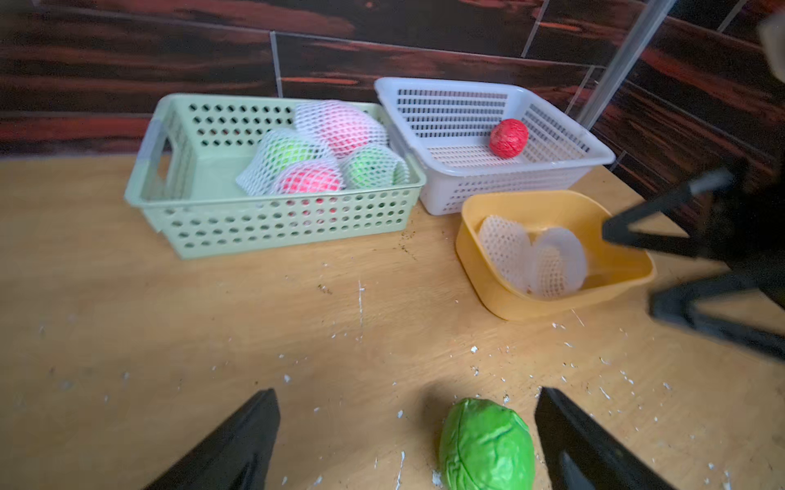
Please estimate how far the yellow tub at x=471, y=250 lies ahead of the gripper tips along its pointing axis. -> Approx. 9.1 inches.
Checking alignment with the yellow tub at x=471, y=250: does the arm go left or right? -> Right.
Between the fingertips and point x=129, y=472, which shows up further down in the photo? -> Point x=129, y=472.
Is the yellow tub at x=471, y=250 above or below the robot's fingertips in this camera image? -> Above.
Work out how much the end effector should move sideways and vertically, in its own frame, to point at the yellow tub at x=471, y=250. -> Right by 3.3 inches, down by 2.5 inches.
